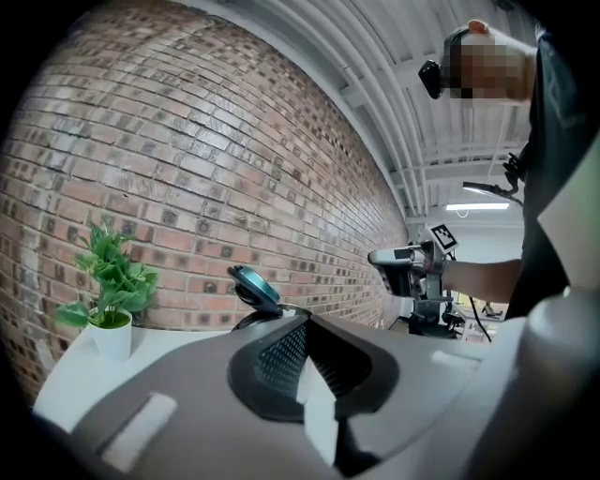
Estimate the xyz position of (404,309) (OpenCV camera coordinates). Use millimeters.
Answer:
(2245, 1489, 2534)

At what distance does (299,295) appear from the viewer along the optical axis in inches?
26.67

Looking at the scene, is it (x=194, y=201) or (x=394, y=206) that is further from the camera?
(x=394, y=206)

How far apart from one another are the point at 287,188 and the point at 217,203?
307 mm

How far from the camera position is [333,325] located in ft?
0.28

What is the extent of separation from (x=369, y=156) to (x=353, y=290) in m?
1.37

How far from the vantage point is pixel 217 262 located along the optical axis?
1.395ft

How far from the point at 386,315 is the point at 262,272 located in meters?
2.32

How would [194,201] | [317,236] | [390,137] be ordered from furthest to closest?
[390,137] → [317,236] → [194,201]

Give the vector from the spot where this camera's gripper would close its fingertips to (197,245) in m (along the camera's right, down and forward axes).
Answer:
(-0.334, -0.044, 0.272)

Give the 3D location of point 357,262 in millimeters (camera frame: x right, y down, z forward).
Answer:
(448, 169, 1093)

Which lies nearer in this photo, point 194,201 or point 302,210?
point 194,201

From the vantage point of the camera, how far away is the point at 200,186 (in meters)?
0.38

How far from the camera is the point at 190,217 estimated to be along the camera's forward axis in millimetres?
365

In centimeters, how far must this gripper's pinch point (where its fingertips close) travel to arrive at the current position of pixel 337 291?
88.1

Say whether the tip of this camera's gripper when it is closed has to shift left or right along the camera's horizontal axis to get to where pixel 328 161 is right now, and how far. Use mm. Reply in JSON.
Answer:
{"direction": "right", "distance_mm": 158}

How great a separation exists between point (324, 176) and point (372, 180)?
0.84 metres

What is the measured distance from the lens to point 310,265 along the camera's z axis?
72.5cm

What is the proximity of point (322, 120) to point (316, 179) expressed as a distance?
18.60 inches

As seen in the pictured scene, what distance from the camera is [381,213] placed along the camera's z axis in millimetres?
1487

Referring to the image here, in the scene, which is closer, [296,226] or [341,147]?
[296,226]

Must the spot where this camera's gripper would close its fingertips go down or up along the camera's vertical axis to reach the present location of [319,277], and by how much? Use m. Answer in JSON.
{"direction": "down", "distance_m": 0.141}

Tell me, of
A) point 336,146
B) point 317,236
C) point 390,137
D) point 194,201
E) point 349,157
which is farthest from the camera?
point 390,137

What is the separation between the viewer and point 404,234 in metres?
2.65

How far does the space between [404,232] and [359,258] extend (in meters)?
2.33

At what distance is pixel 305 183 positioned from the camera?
26.89 inches

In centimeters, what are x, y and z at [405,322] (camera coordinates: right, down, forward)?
(223.3, 173.2, 241.8)
